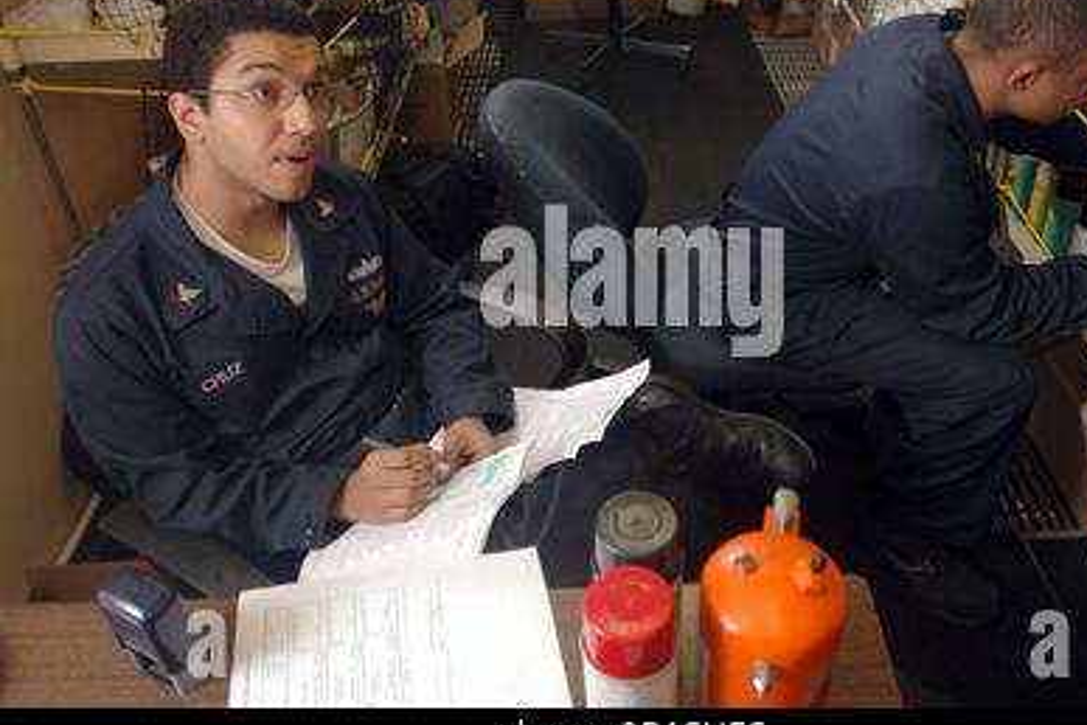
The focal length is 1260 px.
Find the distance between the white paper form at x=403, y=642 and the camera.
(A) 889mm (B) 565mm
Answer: A
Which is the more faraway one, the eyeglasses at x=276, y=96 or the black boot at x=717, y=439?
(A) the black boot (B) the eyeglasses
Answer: A
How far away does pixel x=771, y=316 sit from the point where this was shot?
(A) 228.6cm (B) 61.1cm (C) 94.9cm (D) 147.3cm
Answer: D
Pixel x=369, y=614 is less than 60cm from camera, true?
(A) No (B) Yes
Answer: A
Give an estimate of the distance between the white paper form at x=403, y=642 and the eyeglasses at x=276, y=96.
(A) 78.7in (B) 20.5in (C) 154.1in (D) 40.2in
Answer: B
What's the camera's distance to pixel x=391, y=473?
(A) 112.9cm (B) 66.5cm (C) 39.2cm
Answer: A
